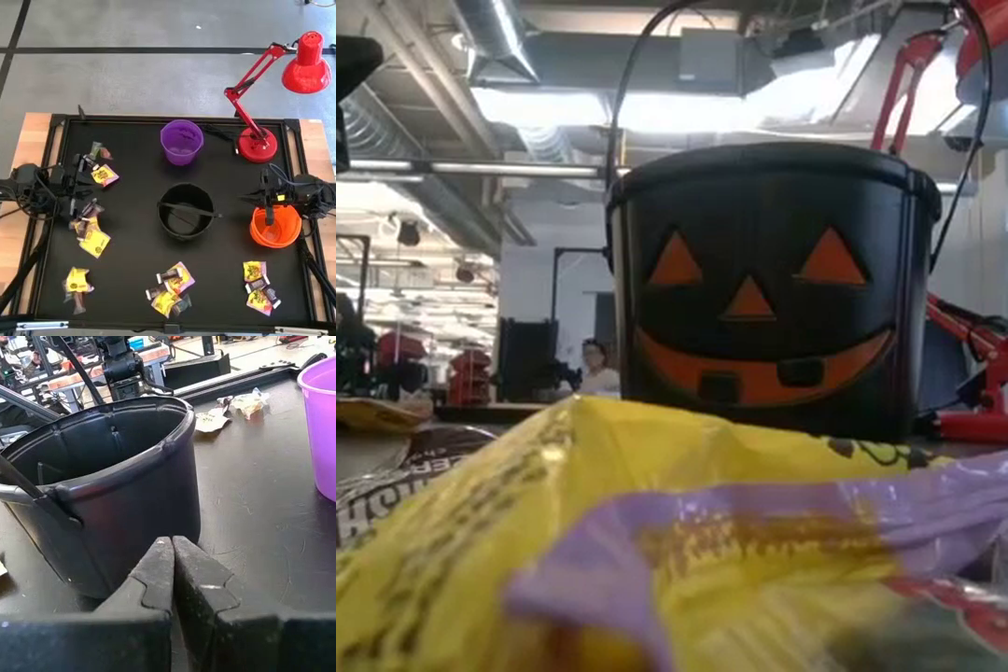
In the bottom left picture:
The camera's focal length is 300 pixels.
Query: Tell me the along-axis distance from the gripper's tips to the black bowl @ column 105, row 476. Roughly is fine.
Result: 75 mm
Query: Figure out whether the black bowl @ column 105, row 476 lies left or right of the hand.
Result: left
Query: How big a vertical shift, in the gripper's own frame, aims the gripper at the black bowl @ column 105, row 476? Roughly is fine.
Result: up 8 mm
